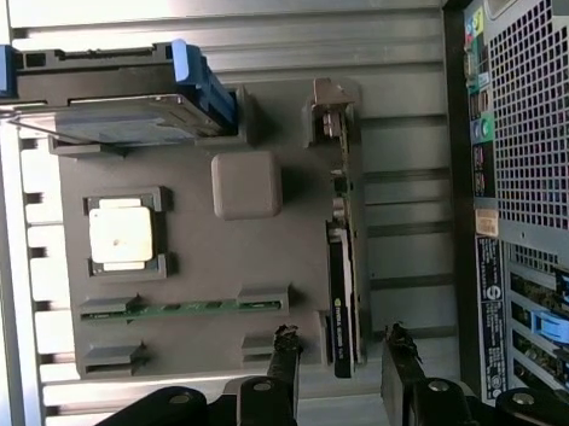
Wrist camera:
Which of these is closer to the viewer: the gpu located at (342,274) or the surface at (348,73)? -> the gpu located at (342,274)
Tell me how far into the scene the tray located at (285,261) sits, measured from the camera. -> about 34.8 cm
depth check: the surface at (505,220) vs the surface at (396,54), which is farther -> the surface at (396,54)
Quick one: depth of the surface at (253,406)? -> about 9.7 cm
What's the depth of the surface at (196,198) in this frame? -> about 34.8 cm
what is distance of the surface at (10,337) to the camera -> about 36.8 cm
